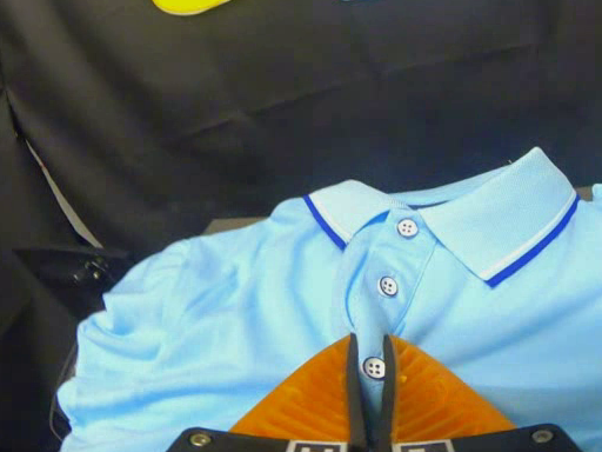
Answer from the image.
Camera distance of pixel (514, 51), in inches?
Pixel (514, 51) sits about 21.8 in away.

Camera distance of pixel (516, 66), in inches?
Pixel (516, 66) sits about 22.5 in away.

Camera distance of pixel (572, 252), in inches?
Pixel (572, 252) sits about 5.8 in away.

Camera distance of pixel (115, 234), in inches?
Pixel (115, 234) sits about 38.9 in away.

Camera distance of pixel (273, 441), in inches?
Pixel (273, 441) sits about 3.1 in away.

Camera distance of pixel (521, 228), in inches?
Pixel (521, 228) sits about 6.6 in away.

